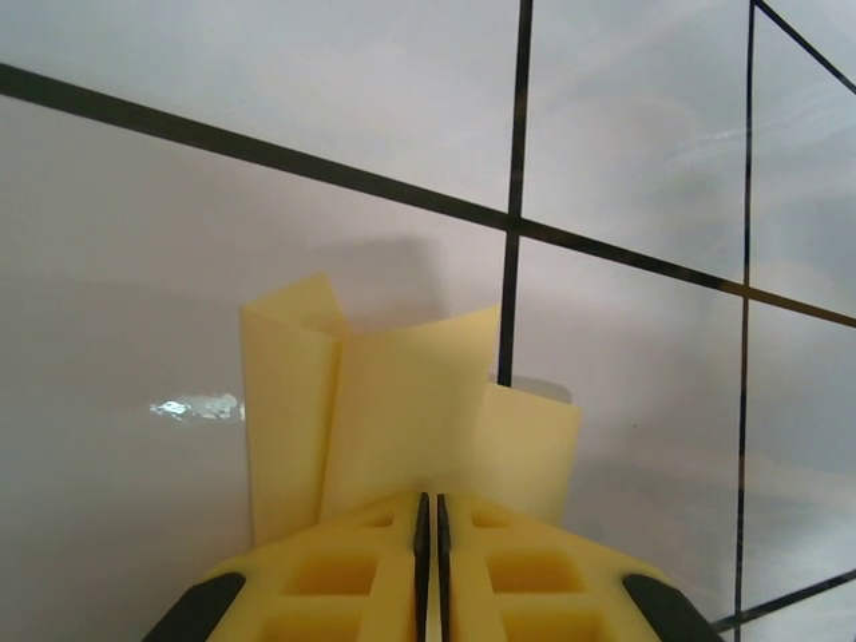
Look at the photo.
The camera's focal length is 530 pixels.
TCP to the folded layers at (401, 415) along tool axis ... 0.3 in
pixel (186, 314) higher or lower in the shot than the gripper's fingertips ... higher
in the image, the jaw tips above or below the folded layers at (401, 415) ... below
